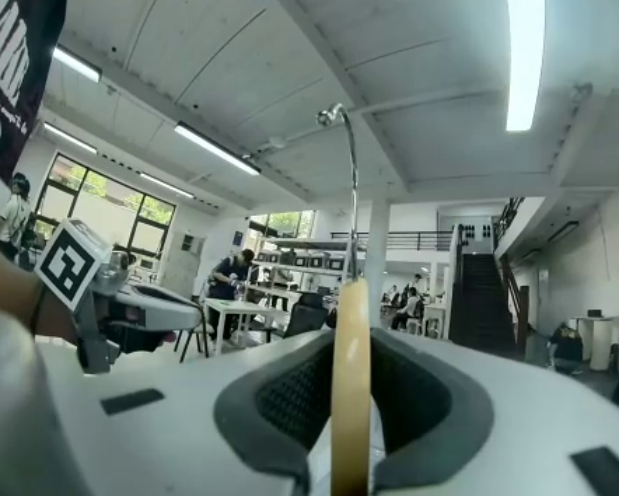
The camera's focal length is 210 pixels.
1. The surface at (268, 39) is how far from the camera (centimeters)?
Close to 117.0 cm.
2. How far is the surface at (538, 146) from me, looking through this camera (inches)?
Estimated at 47.5 in.
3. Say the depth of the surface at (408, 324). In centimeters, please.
The camera is 433.1 cm from the surface at (408, 324).
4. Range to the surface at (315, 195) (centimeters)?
Roughly 390.5 cm.
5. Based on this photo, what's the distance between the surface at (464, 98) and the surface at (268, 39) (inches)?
Straight line: 63.9 in.
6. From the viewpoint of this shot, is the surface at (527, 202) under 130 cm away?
No.
